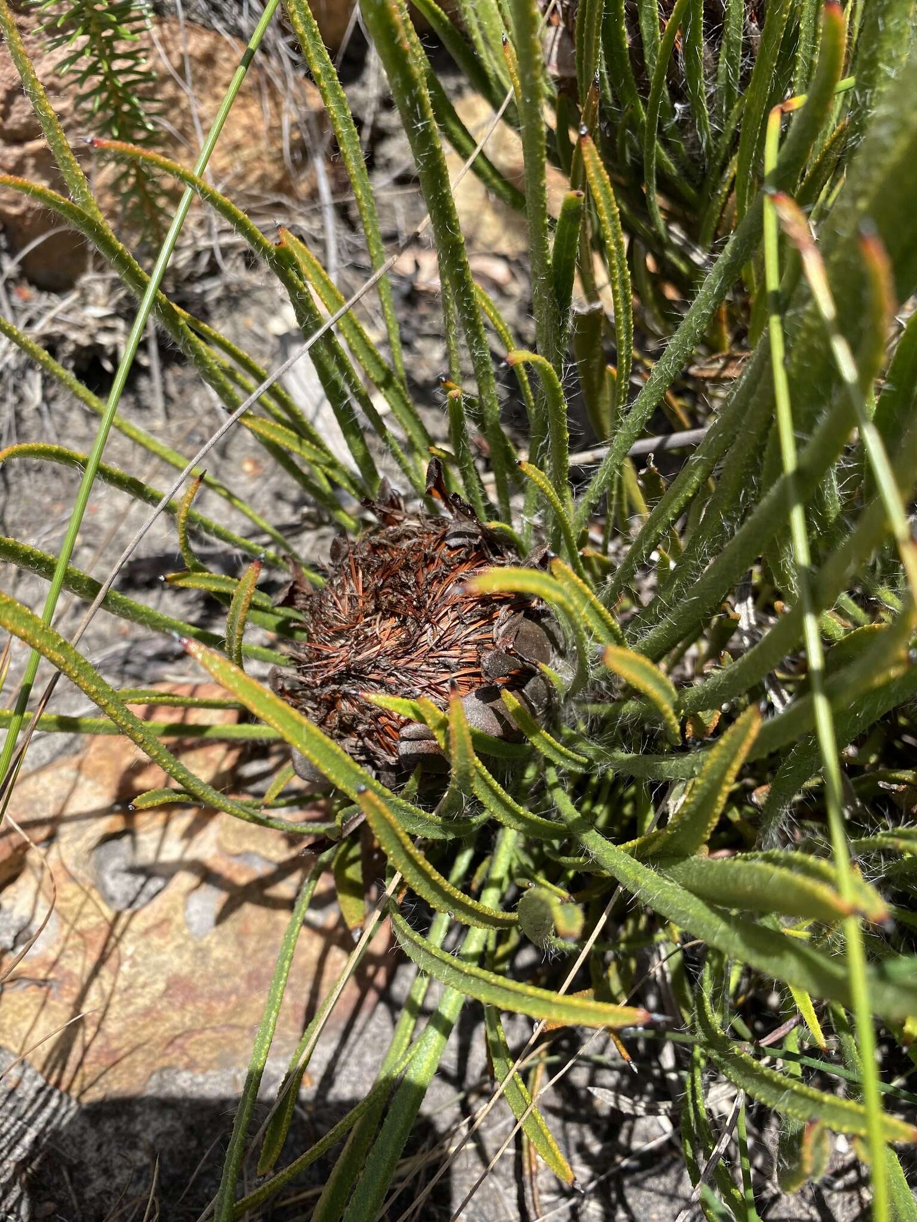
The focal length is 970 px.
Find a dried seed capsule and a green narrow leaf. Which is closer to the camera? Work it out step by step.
Dried seed capsule: at (412, 637), depth ≈ 19.6 cm
Green narrow leaf: at (319, 746), depth ≈ 13.9 cm
Compare the depths: 13.9 < 19.6
Answer: green narrow leaf
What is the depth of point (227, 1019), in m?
0.24
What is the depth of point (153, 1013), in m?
0.24
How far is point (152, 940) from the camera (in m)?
0.24
